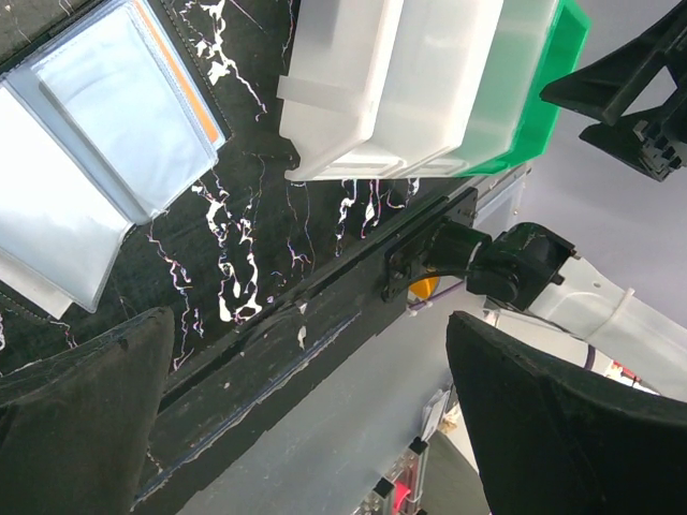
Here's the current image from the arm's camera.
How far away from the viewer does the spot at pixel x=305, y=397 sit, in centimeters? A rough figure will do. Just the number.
49
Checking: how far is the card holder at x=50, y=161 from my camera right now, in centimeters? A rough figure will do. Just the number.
20
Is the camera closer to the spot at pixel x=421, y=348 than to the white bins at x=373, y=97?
No
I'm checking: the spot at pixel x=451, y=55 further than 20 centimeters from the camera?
Yes
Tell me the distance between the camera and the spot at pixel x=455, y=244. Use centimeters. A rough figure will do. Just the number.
54
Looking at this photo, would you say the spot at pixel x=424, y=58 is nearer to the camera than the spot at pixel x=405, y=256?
Yes
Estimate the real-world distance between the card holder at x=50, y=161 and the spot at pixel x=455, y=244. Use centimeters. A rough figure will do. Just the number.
43
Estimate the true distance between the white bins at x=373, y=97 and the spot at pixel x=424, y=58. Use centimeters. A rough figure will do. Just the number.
12
